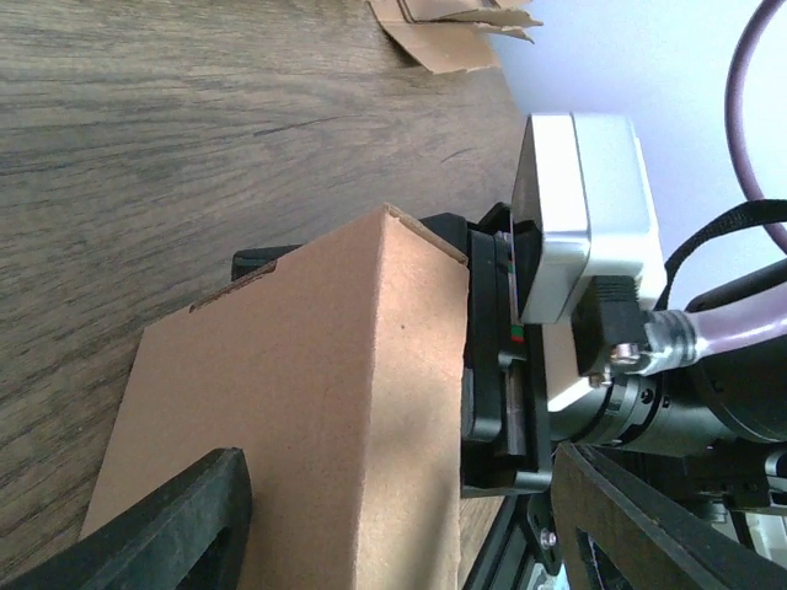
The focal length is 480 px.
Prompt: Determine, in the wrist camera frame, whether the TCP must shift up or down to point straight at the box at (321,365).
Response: up

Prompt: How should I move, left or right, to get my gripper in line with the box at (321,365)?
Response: left

